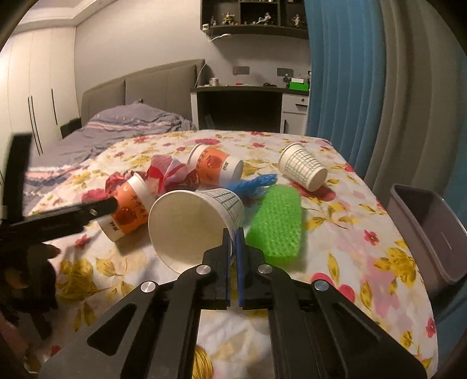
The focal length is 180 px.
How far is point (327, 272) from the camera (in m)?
0.171
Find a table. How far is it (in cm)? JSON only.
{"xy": [365, 262], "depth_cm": 17.1}
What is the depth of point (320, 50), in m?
0.794
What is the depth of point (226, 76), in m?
1.630
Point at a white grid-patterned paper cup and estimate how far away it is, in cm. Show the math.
Pixel: (193, 222)
Edges: (152, 244), (240, 198)
Size in pixels = sqrt((240 - 152)**2 + (244 - 198)**2) = 99 px
True size ~ 8.8 cm
Distance = focal length * true size / size in pixels = 180 * 8.8 / 99 = 16.0 cm
